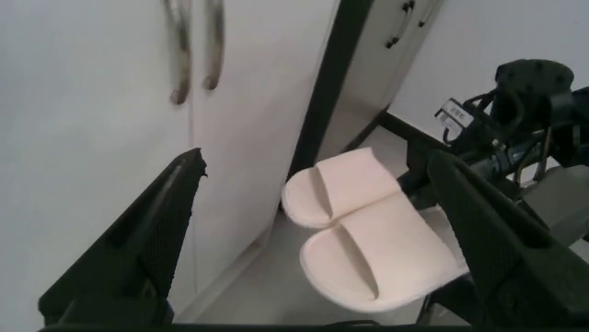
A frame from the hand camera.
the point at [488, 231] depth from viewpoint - 3.4 inches.
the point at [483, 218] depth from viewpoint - 3.5 inches.
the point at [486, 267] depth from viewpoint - 3.4 inches.
